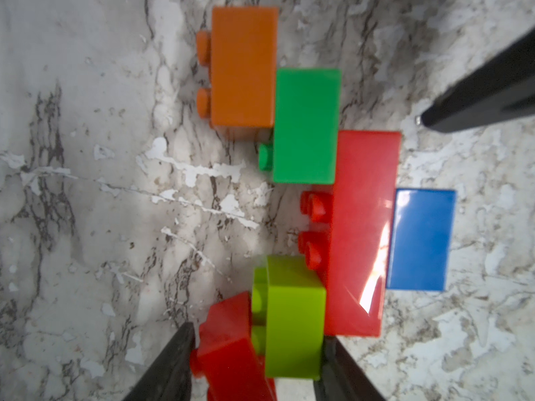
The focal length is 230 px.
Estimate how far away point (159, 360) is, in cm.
7.2
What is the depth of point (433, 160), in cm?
9.8
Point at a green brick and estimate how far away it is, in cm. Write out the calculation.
Location: (296, 293)
Endpoints: (266, 316), (324, 318)
Apparent size = sqrt((324 - 266)**2 + (318 - 316)**2) = 58 px
Actual size ~ 1.8 cm
Distance = focal length * actual size / apparent size = 230 * 1.8 / 58 = 7.1 cm
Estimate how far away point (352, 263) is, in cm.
7.0
